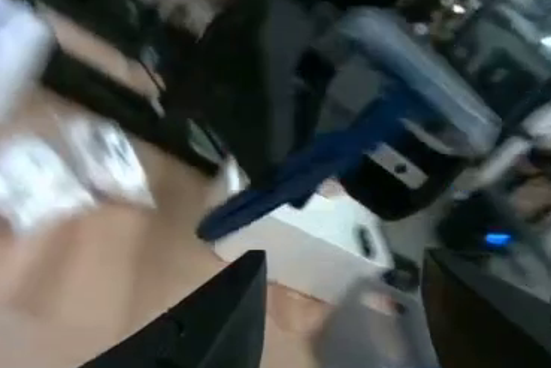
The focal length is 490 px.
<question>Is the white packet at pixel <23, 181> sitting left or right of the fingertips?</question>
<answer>left</answer>
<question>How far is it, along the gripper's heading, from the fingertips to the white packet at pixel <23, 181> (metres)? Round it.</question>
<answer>0.25</answer>
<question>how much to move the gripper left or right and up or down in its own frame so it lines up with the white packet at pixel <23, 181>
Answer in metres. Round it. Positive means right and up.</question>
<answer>[-0.23, -0.07]</answer>
